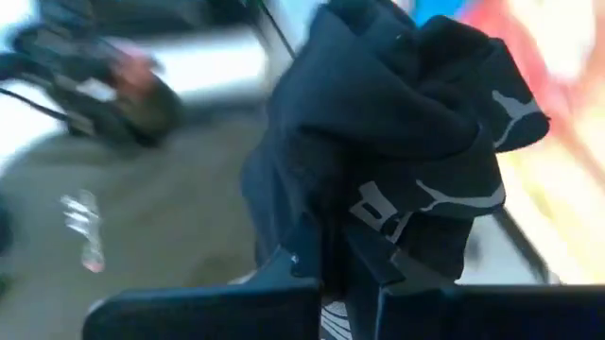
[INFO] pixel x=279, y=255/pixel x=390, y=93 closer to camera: pixel x=279, y=255
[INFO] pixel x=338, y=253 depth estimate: 0.091 m
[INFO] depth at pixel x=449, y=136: 0.097 m
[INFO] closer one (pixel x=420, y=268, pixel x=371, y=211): pixel x=420, y=268
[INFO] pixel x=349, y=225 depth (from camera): 0.090 m
